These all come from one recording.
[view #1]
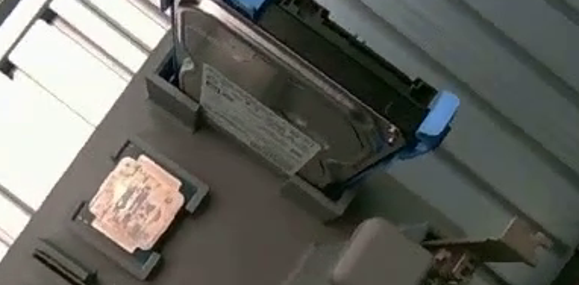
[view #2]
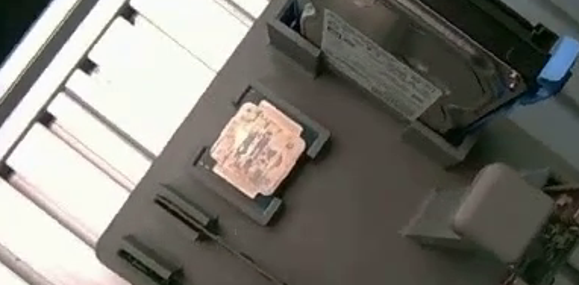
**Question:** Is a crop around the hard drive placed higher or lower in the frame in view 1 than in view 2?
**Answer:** Lower

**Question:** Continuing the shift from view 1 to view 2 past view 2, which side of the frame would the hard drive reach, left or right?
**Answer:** Right

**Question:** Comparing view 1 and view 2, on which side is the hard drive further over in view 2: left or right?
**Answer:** Right

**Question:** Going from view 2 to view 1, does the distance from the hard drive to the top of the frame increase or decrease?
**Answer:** Increase

